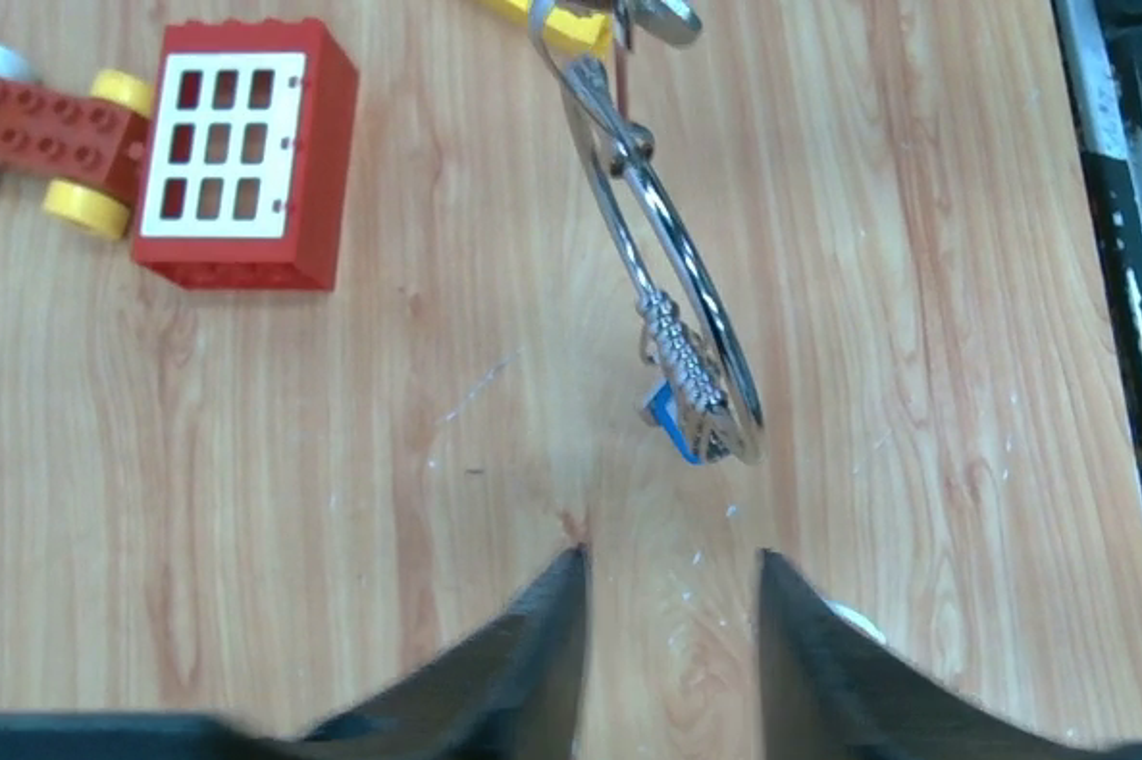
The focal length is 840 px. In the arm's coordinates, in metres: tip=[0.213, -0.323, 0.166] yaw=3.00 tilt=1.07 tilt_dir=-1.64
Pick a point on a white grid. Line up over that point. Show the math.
White grid: at (284, 62)
Spot straight below the gripper: (728, 590)
Offset right in the image ~ -0.164 m
Offset up in the image ~ 0.192 m
Image right, in the arm's axes = (cos(yaw), sin(yaw)) = (cos(3.00), sin(3.00)) = (-0.990, 0.141)
Image up, in the arm's axes = (-sin(yaw), cos(yaw)) = (-0.141, -0.990)
Move = offset right * image right + offset up * image up = -0.164 * (-0.990, 0.141) + 0.192 * (-0.141, -0.990) = (0.135, -0.213) m
New position = tip + move = (0.213, -0.323) + (0.135, -0.213) = (0.348, -0.536) m
Length of the move = sqrt(0.135**2 + (-0.213)**2) = 0.252 m
Lined up before moving (within 0.02 m)? 0.252 >= 0.02, so no
